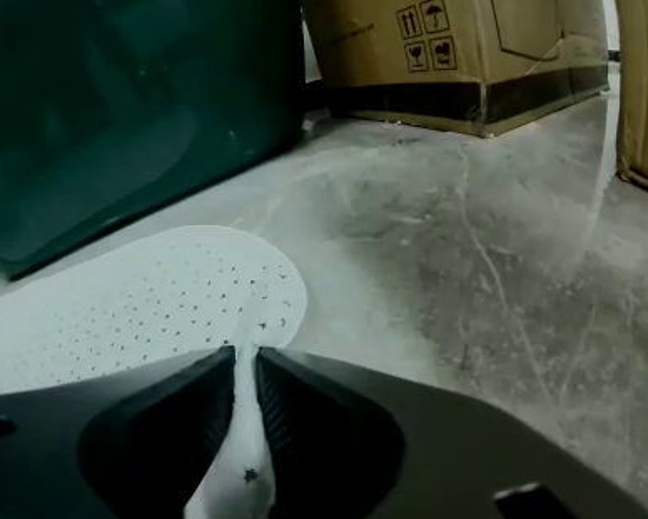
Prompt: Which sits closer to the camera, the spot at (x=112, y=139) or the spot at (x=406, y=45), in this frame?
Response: spot at (x=112, y=139)

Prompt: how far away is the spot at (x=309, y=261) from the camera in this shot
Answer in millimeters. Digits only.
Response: 196

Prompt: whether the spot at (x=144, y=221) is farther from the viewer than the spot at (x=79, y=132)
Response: Yes.

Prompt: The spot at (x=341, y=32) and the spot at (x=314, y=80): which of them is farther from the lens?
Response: spot at (x=314, y=80)

